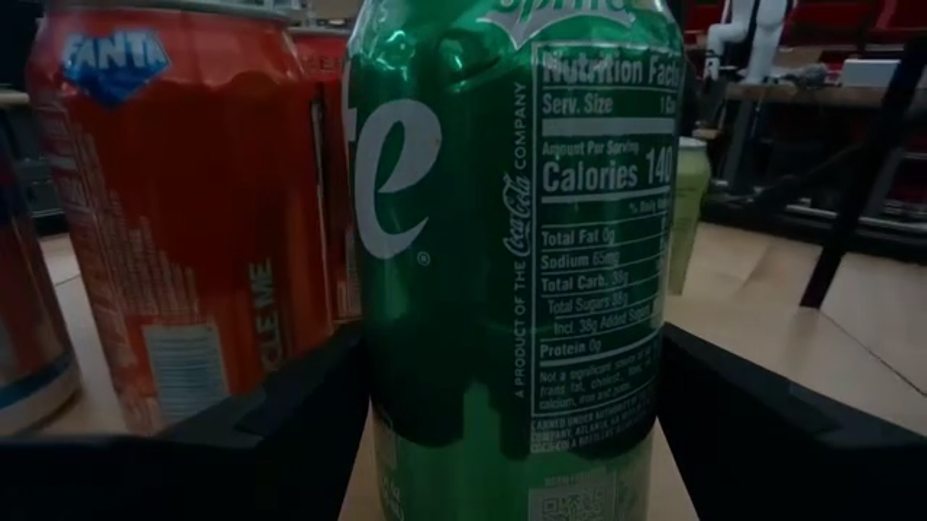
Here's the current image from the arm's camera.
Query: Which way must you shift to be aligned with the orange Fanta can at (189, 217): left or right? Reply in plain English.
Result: Relative to my fingers, the orange Fanta can at (189, 217) is on my left.
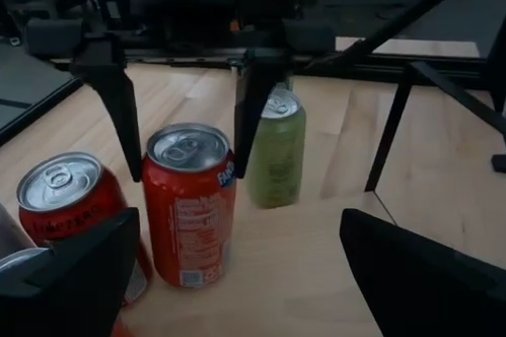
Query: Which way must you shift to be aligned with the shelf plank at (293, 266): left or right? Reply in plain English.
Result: Relative to my fingers, the shelf plank at (293, 266) is on my right.
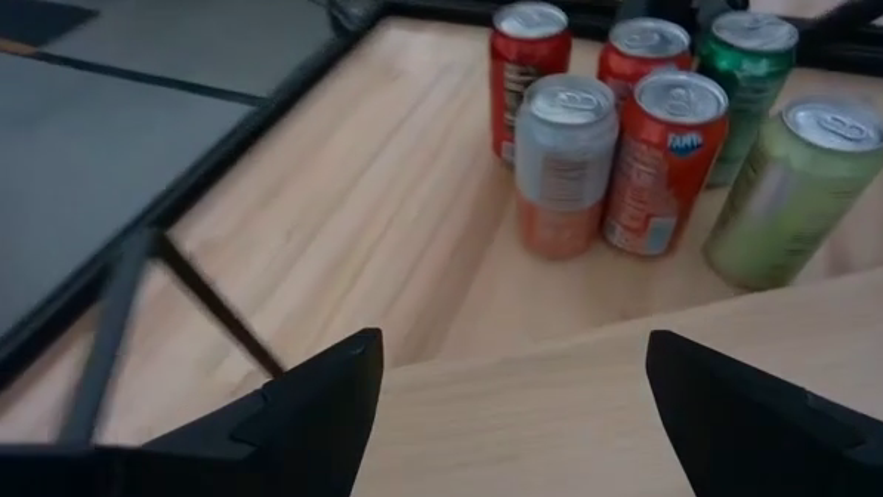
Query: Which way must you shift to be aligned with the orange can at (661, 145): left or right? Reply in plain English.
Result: Relative to my fingers, the orange can at (661, 145) is on my right.
